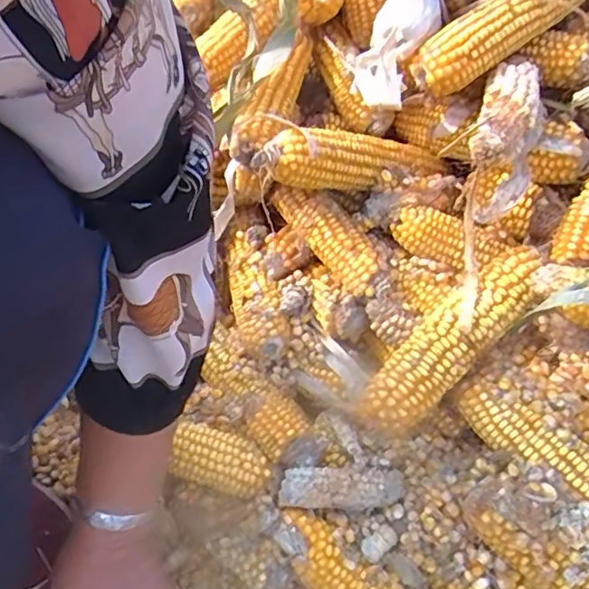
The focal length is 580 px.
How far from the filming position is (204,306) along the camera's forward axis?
0.339 m

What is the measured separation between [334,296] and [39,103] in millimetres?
346

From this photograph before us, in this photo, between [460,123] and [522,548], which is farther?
[460,123]

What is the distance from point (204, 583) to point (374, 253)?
32.1 centimetres

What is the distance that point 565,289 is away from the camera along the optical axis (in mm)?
416

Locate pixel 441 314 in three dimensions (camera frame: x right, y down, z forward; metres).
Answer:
(0.113, 0.015, 0.447)

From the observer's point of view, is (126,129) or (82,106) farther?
(126,129)

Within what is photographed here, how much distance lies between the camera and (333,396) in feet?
1.707

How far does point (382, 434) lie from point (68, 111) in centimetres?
36.8

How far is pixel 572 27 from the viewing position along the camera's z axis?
0.496 metres

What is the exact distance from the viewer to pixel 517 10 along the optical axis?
0.445 m

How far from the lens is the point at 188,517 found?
0.498 meters

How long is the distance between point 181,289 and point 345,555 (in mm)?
255

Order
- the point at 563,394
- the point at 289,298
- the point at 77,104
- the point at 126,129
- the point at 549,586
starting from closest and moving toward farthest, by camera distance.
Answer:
the point at 77,104 < the point at 126,129 < the point at 549,586 < the point at 563,394 < the point at 289,298

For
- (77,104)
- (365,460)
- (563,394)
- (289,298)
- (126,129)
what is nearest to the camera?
(77,104)

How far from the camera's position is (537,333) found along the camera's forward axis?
0.463 meters

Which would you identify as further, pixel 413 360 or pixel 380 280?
pixel 380 280

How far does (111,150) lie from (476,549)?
1.209ft

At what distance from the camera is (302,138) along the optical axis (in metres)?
0.462

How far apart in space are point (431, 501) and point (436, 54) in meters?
0.345

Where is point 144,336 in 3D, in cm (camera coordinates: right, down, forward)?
(-8.3, 2.3, 31.5)

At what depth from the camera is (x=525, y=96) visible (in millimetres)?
438

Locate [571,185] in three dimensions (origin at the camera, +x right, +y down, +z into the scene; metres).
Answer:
(0.224, -0.088, 0.472)
